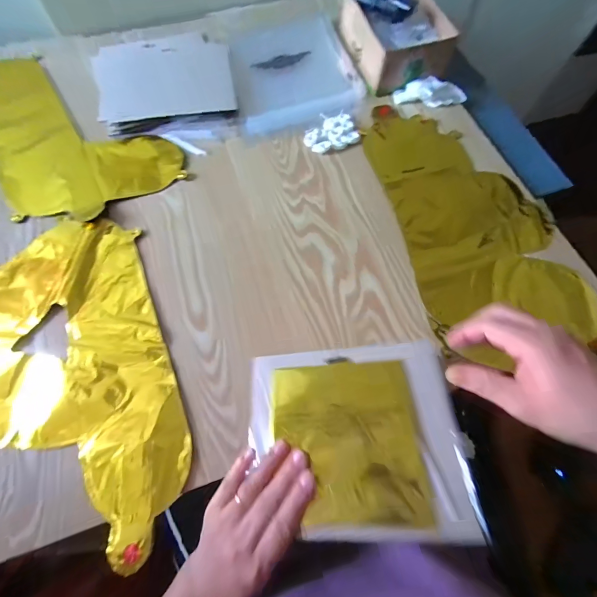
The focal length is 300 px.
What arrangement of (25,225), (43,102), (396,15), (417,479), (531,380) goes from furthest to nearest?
1. (43,102)
2. (396,15)
3. (25,225)
4. (417,479)
5. (531,380)

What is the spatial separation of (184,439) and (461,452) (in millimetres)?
273

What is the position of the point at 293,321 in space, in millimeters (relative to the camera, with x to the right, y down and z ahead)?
(-6, 29, 374)

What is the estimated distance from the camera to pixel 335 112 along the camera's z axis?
0.497 m

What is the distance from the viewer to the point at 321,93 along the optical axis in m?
0.519

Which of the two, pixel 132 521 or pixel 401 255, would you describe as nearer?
pixel 132 521

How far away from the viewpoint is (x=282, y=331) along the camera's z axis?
1.213 feet

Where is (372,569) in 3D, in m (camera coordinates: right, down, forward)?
(0.058, 0.213, 0.236)

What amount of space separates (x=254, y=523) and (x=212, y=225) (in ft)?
1.161

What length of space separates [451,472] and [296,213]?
1.160ft

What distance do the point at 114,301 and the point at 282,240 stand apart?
0.230 meters

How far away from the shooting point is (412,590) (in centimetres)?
20.8

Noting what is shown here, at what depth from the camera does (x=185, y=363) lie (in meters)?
0.355

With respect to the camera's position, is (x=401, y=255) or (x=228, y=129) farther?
(x=228, y=129)

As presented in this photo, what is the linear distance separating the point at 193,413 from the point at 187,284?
0.161 m

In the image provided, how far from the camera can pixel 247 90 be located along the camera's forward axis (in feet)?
1.666

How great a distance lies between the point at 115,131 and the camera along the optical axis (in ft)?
1.559

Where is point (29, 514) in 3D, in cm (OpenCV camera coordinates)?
(-27.2, 21.8, 30.2)

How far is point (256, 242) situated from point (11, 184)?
382 mm

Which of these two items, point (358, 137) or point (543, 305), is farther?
point (358, 137)

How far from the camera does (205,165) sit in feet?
1.531

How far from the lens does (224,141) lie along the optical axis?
0.486 m

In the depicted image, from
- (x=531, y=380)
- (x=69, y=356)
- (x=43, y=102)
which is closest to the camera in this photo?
(x=531, y=380)
